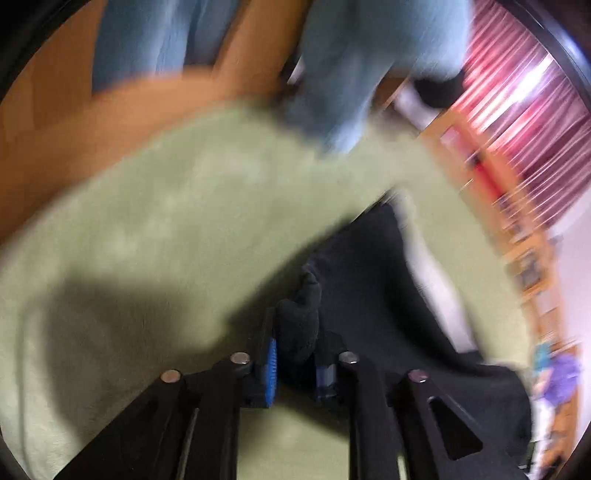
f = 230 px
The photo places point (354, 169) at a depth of twenty-eight centimetres.
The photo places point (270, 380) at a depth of seven centimetres.
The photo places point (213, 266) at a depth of thirteen centimetres.
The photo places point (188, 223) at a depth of thirteen centimetres.
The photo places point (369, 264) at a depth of nineteen centimetres.
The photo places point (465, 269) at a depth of thirty-four centimetres.
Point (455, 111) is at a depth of fifty-four centimetres.
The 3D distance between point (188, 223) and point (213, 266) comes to three centimetres.
